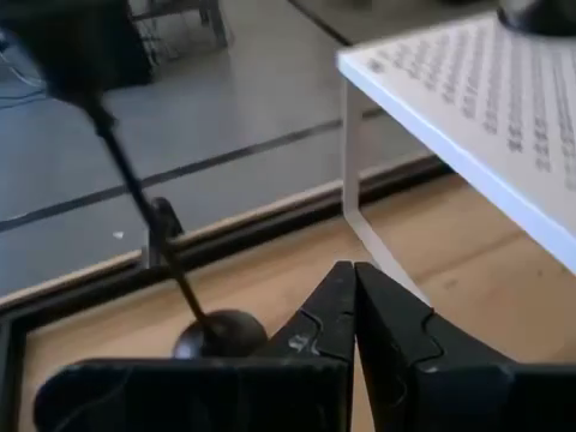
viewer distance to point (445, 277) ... 0.320 m
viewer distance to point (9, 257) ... 1.595 m
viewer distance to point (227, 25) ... 3.261 m
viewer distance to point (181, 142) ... 2.048 m
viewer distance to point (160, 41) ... 2.730 m
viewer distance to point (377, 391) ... 0.077 m
